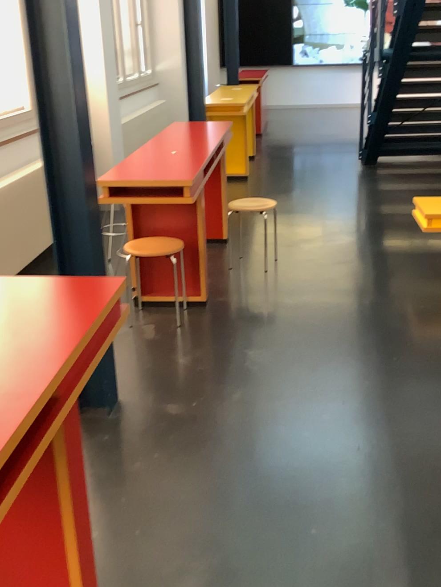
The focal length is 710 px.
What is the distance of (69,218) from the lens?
115 inches

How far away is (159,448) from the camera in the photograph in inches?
115

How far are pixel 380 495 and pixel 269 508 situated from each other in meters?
0.41

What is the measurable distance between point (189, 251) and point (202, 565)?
7.71ft

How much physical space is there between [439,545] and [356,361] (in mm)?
1371

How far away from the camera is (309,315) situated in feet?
13.7

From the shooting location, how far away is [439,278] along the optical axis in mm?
4672

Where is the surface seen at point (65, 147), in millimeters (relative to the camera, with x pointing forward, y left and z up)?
(2822, 607, 572)

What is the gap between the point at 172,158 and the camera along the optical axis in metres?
4.11

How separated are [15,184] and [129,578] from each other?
3.19 meters

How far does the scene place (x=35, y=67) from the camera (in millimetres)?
2757

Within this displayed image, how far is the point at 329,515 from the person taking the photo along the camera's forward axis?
8.10 feet

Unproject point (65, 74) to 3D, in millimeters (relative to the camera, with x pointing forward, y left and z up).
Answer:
(2757, 593, 842)

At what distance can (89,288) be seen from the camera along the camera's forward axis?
2105mm

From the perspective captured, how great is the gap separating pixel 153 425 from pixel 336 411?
81 cm

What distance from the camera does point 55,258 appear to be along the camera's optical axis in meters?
3.01

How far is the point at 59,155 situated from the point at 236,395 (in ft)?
4.40

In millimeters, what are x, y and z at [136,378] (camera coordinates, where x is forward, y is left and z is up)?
(3515, 413, -418)
